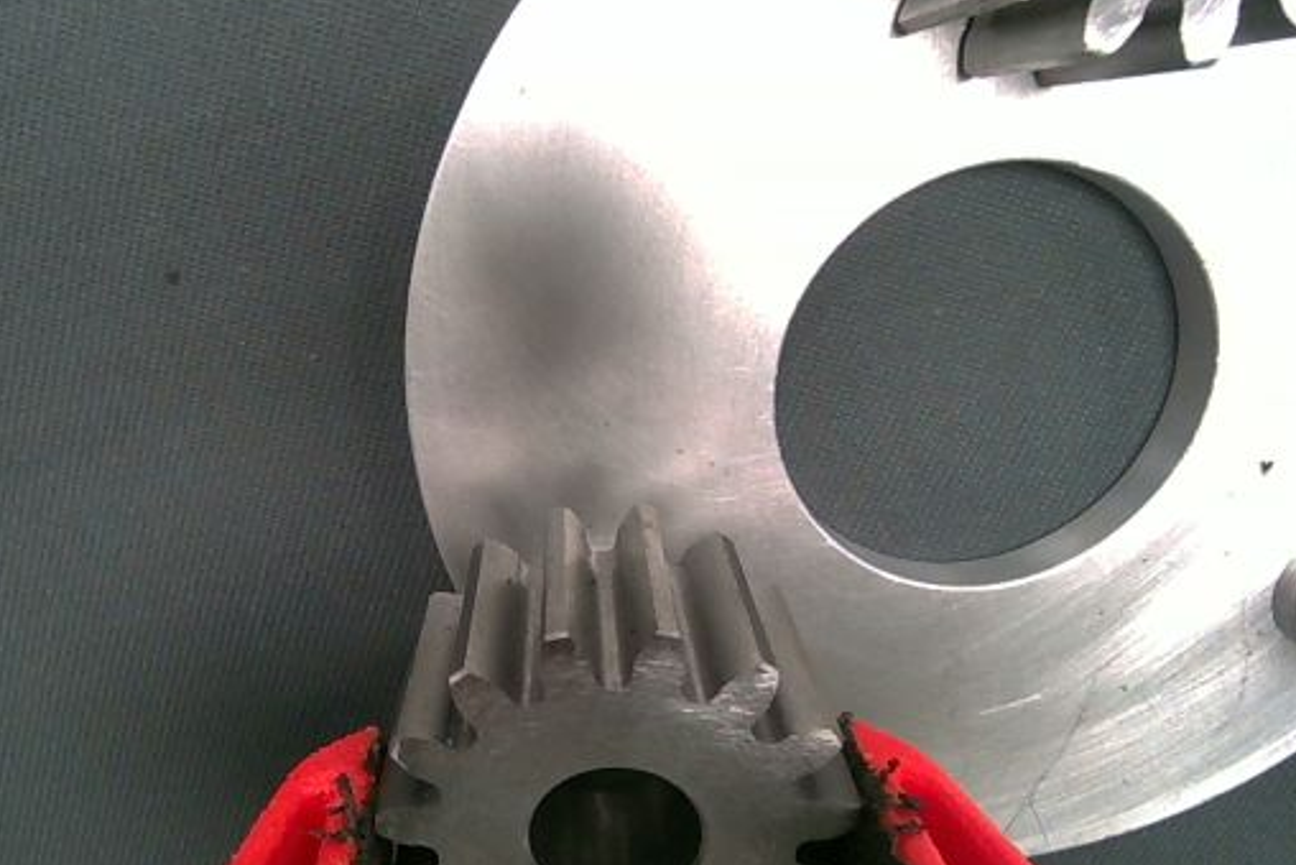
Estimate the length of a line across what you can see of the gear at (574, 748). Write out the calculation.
Physical size ≈ 3.9 cm
Endpoints: (404, 704), (853, 820)
Size in pixels = √((853 − 404)² + (820 − 704)²) = 464 px
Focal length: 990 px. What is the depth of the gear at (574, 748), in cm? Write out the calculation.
Depth = focal length × physical size / size in pixels = 990 × 3.9 / 464 = 8.3 cm
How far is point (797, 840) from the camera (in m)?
0.084
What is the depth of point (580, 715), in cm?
7.9
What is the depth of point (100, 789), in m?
0.146
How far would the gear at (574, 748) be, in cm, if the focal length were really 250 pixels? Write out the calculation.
Depth = focal length × physical size / size in pixels = 250 × 3.9 / 464 = 2.1 cm
